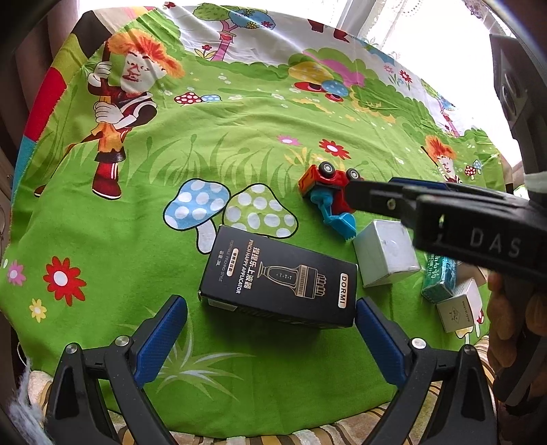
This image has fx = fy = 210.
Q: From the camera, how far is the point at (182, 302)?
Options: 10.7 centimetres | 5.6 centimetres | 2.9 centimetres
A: 10.7 centimetres
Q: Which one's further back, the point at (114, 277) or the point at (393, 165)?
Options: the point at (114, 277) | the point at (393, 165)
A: the point at (393, 165)
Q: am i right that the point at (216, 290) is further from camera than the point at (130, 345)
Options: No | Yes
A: Yes
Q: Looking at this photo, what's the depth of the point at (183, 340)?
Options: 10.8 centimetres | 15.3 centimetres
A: 10.8 centimetres
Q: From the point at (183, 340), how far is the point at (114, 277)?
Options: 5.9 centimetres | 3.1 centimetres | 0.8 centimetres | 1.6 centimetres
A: 5.9 centimetres
